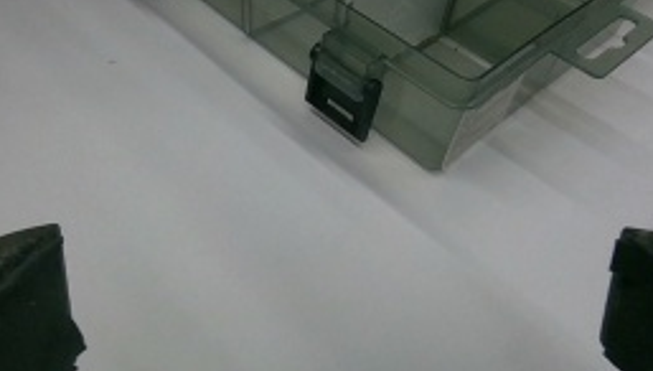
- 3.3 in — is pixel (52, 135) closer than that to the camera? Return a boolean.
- False
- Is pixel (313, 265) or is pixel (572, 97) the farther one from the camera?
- Pixel (572, 97)
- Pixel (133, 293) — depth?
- 5.9 in
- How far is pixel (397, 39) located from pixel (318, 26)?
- 1.3 in
